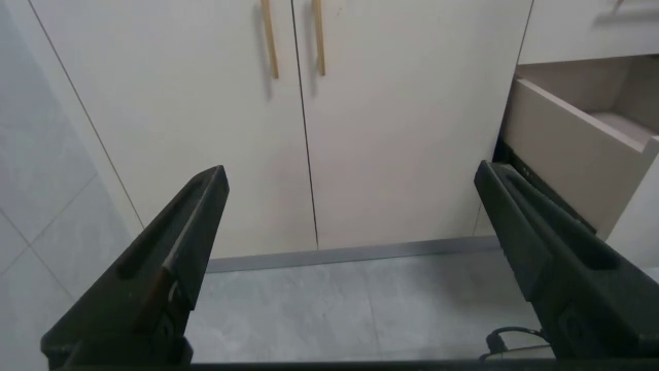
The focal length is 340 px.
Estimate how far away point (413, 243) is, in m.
0.954
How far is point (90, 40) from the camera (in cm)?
53.9
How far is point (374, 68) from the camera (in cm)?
61.5
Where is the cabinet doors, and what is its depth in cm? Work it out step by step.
Location: (293, 113)
Edges: (97, 133), (302, 111)
Size in the image = sqrt((302 - 97)**2 + (133 - 111)**2) = 206 px
Actual size ~ 39.1 cm
Distance = focal length * actual size / size in the image = 340 * 39.1 / 206 = 64.5 cm
